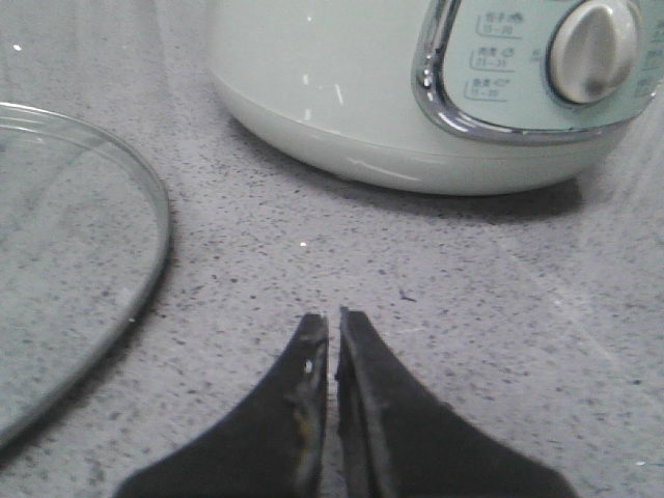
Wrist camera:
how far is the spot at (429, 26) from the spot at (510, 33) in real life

About 30 millimeters apart.

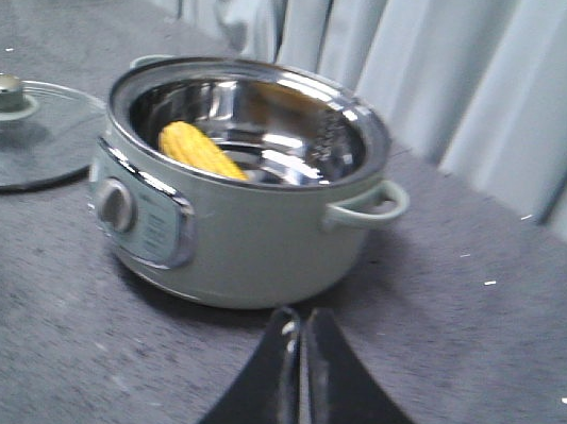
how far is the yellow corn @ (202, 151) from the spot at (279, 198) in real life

About 119 millimeters apart.

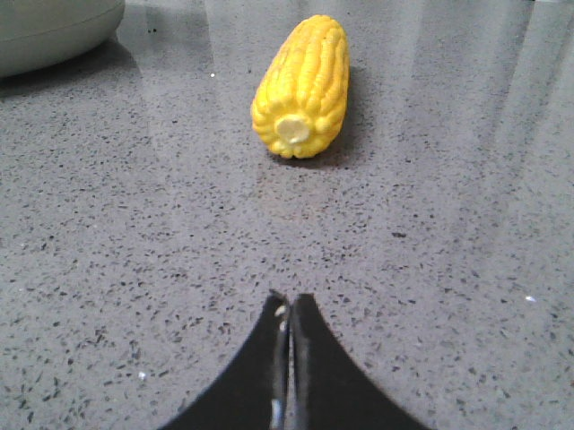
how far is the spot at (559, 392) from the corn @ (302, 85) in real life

About 168 millimeters apart.

